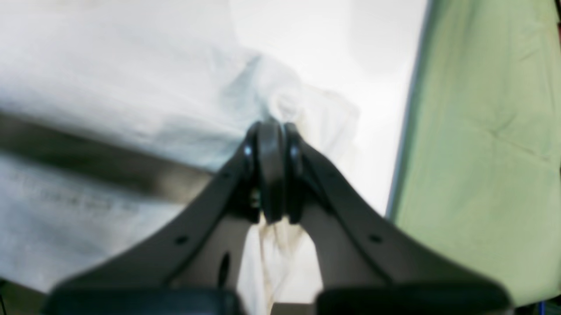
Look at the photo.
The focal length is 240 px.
Q1. I need the actual distance from the spot at column 423, row 98 to the spot at column 329, row 82, not the on-screen one.
1) 6.5 cm 2) 11.2 cm 3) 3.7 cm 4) 2.2 cm
A1. 2

Q2. Is the spot at column 425, row 232 at less than 40 cm from the camera?
1) Yes 2) No
A2. 1

Q3. Find the depth of the spot at column 7, row 14.
1) 7.0 cm 2) 3.8 cm 3) 12.9 cm
A3. 3

Q4. closest to cam between the spot at column 189, row 268 and the spot at column 423, row 98?
1) the spot at column 423, row 98 2) the spot at column 189, row 268
A4. 2

